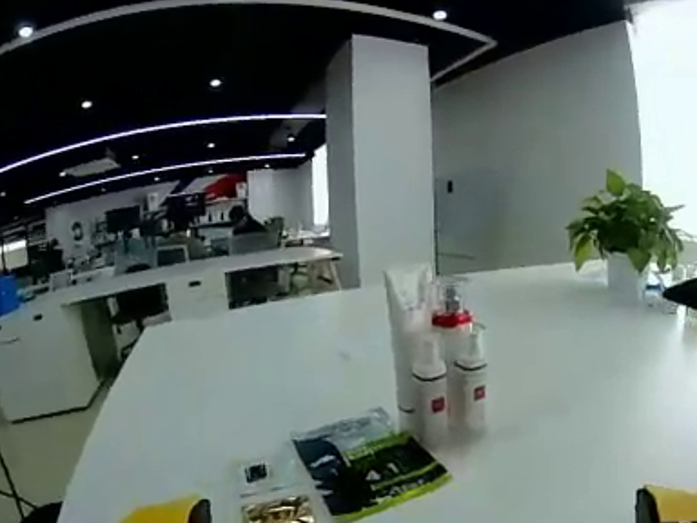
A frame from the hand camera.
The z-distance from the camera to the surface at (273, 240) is 3.699 m.
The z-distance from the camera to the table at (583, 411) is 0.371 m.
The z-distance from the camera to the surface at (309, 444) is 0.383 m.
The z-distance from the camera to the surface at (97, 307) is 2.549 m.
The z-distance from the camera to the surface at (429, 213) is 3.072 m.
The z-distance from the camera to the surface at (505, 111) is 3.014 m.
